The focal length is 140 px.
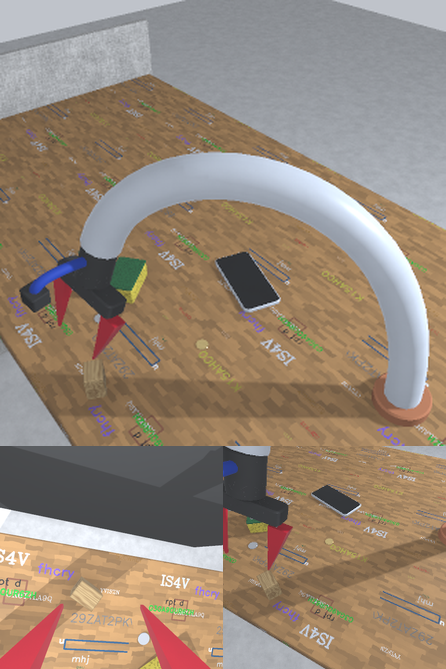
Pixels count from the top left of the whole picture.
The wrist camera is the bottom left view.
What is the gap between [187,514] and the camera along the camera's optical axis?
2.121ft

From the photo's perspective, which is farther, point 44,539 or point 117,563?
point 44,539

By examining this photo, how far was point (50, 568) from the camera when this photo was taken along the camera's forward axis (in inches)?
9.22

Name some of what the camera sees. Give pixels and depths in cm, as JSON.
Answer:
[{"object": "block", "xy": [86, 594], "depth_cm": 20.4}, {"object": "coin", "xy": [143, 638], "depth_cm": 27.6}]

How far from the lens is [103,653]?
259 millimetres

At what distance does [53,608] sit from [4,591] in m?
0.085

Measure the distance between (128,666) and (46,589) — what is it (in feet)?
0.715

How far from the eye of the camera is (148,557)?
1.291m

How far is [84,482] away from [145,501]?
25.6 centimetres

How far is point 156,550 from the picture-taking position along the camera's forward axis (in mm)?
1310

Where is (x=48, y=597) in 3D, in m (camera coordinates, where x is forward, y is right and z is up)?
(0.234, -0.111, -0.069)

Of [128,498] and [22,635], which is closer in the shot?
[22,635]

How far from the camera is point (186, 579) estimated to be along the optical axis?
0.300 meters

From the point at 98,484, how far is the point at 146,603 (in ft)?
1.420

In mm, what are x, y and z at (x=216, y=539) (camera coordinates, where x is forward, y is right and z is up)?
(1007, 720, 123)

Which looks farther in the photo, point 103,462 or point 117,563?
point 103,462

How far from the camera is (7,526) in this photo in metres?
1.007

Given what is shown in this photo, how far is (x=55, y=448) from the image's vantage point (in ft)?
1.141
